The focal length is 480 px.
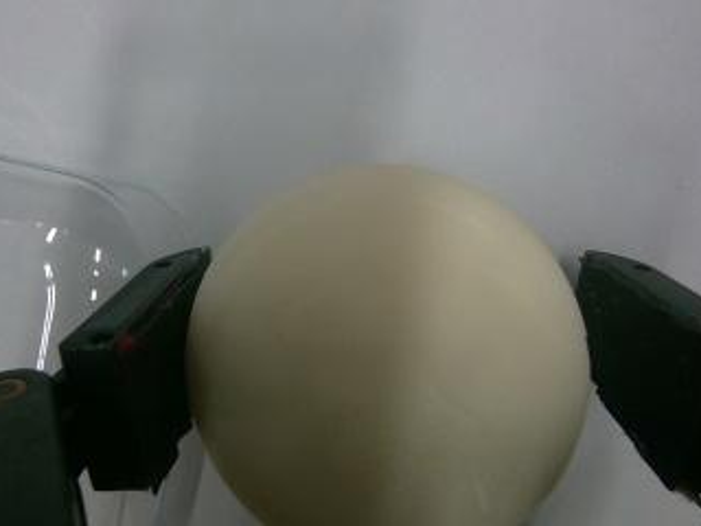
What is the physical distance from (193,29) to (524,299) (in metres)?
0.095

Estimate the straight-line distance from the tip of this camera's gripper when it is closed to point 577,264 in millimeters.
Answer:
42

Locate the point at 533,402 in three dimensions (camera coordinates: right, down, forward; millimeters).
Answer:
(24, 18, 61)

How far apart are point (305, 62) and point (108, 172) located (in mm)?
53

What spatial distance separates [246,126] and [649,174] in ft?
0.293

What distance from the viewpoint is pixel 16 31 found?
4.44 inches

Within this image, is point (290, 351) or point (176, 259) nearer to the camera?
point (290, 351)

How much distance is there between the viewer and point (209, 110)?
0.110 meters

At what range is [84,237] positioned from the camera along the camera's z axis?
0.375 ft

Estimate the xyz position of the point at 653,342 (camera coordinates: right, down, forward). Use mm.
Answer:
(46, 12, 72)

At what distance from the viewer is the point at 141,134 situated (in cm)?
11.2

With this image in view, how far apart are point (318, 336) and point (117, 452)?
3.3cm

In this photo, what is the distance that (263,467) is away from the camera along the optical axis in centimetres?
6.6

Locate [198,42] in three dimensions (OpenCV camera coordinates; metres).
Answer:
(-0.035, -0.051, 0.109)

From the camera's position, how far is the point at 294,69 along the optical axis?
10.7 cm

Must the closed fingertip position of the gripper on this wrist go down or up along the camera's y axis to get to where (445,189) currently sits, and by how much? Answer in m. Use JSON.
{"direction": "up", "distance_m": 0.018}

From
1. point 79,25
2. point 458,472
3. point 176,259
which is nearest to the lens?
point 458,472

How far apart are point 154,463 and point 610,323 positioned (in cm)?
7.7

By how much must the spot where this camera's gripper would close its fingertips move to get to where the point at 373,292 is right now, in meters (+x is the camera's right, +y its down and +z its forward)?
(-0.007, -0.004, -0.052)

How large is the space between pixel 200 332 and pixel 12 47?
0.096 meters

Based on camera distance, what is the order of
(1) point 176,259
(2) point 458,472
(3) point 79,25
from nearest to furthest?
(2) point 458,472, (1) point 176,259, (3) point 79,25

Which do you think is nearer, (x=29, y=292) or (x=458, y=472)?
(x=458, y=472)

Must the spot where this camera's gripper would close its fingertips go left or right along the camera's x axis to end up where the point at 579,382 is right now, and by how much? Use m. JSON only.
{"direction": "right", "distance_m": 0.021}

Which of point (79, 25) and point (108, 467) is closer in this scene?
point (108, 467)

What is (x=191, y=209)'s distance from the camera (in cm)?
11.2

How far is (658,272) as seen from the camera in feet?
0.267

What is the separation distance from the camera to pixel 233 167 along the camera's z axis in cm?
11.0
